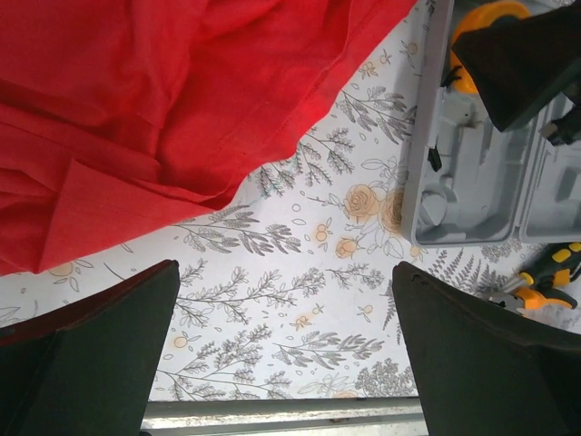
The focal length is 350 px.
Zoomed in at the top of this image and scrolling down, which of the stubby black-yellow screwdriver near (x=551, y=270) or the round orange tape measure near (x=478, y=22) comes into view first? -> The round orange tape measure
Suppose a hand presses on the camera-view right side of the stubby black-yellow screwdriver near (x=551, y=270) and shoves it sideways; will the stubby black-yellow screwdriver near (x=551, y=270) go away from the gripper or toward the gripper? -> Toward the gripper
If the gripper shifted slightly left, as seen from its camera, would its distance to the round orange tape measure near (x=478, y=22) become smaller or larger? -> Larger
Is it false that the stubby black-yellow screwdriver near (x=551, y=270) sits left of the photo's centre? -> Yes
